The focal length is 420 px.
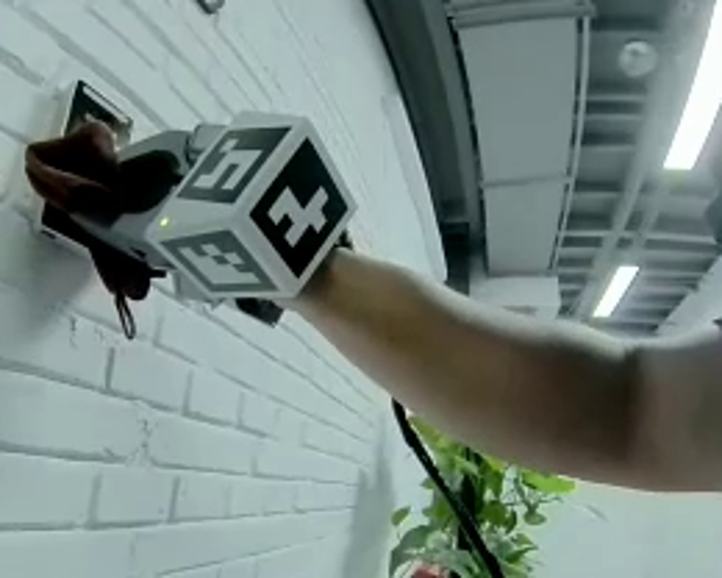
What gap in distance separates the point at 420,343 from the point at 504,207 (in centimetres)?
326.3

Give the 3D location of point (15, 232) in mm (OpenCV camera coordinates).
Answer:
(-256, -67, 267)

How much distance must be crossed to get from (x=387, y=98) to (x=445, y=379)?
188.7 centimetres

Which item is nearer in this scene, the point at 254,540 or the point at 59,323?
the point at 59,323

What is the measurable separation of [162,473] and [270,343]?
31.6cm

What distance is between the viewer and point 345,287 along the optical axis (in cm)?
28.4

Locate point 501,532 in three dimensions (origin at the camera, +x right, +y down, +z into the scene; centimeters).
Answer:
(52.1, 74.7, 131.3)

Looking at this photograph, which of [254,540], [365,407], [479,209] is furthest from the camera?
[479,209]

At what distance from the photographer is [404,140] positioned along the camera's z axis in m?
2.126

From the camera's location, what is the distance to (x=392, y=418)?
1.619 meters

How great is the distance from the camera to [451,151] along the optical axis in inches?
129.30

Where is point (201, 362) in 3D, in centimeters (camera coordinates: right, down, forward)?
(-18.9, 8.3, 48.5)

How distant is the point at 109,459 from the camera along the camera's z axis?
1.040 feet

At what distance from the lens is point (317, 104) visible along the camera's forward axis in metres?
1.068

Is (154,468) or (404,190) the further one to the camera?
(404,190)

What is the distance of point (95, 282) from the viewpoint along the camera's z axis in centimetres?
34.1

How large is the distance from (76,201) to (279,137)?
14.1 cm

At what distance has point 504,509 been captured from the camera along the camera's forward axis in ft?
4.454

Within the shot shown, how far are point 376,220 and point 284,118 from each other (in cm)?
129.1

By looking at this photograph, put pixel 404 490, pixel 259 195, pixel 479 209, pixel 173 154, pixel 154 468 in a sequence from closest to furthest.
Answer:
1. pixel 259 195
2. pixel 173 154
3. pixel 154 468
4. pixel 404 490
5. pixel 479 209

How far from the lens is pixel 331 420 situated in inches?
37.30

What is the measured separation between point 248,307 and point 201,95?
0.394 m

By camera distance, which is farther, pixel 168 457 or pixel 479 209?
pixel 479 209
